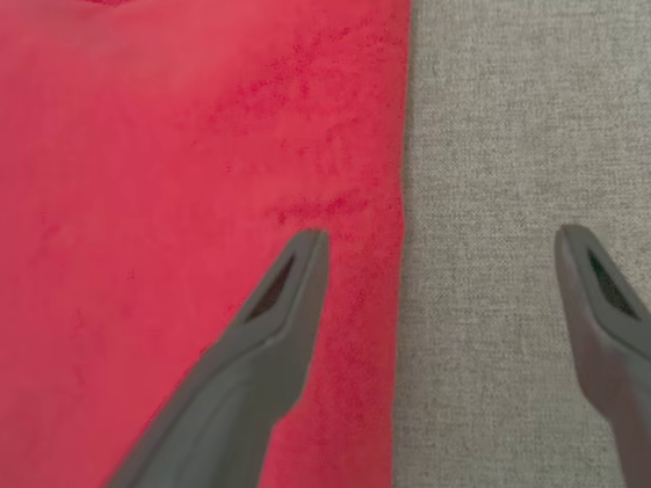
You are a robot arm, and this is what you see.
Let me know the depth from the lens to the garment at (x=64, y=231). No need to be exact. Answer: Around 7 in.
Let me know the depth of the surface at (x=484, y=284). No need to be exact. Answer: Around 6 in.
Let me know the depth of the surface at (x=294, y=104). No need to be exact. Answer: Around 6 in.
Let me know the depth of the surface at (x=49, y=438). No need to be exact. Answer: Around 7 in.
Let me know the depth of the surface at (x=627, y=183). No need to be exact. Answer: Around 6 in.
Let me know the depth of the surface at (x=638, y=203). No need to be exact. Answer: Around 6 in.
